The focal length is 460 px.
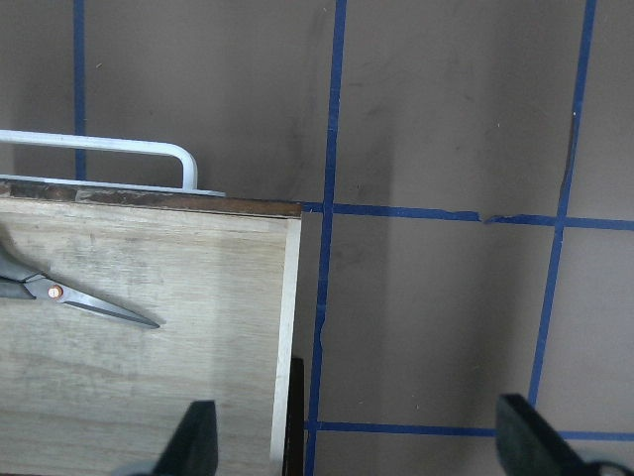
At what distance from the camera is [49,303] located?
0.351 metres

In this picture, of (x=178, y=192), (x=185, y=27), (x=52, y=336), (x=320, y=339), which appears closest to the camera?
(x=178, y=192)

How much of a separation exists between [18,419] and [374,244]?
1.115ft

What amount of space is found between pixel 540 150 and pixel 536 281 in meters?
0.133

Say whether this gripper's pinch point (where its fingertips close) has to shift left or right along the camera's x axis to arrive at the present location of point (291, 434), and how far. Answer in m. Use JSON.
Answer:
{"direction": "left", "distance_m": 0.032}

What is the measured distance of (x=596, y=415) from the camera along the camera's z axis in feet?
1.654

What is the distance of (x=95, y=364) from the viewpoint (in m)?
0.355

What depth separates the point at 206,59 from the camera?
43.1 centimetres

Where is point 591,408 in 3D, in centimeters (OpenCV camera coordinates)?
(30.0, 18.5, 50.3)

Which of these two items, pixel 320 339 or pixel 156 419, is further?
pixel 320 339

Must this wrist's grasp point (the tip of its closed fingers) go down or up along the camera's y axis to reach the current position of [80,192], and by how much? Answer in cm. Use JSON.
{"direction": "up", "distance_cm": 8.6}

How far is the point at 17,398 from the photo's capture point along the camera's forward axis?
356 millimetres

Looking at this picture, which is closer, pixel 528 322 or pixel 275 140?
pixel 275 140

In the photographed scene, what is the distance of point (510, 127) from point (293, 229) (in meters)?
0.268

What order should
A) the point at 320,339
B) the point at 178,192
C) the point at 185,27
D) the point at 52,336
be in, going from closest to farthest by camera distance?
the point at 178,192
the point at 52,336
the point at 185,27
the point at 320,339

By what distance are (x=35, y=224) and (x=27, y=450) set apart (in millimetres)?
180

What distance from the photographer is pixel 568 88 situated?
442 millimetres

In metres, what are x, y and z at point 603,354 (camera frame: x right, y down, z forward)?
(0.306, 0.123, 0.492)

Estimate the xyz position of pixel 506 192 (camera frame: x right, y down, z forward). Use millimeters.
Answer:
(188, -47, 459)

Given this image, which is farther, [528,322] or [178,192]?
[528,322]

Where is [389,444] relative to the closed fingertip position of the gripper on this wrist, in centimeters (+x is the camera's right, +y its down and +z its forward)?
(6.6, 16.7, 34.4)

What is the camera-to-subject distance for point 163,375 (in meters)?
0.357

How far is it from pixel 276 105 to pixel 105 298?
0.230m

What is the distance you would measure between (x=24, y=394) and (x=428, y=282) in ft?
1.213

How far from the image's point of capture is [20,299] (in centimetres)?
35.0

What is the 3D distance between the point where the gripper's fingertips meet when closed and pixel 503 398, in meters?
0.050

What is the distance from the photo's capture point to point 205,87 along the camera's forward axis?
1.429ft
